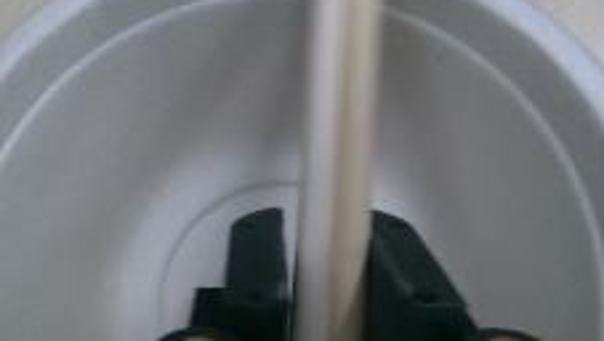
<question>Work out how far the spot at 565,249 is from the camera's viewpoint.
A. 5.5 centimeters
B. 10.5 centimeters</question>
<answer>B</answer>
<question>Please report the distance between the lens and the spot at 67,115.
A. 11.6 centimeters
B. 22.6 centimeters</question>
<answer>A</answer>
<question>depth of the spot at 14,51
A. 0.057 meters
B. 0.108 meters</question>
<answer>B</answer>
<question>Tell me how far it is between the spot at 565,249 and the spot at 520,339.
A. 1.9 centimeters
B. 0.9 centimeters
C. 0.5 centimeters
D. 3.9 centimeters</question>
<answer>D</answer>
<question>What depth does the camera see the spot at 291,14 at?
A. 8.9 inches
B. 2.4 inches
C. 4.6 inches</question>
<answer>C</answer>
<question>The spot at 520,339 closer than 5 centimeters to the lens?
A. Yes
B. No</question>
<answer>B</answer>
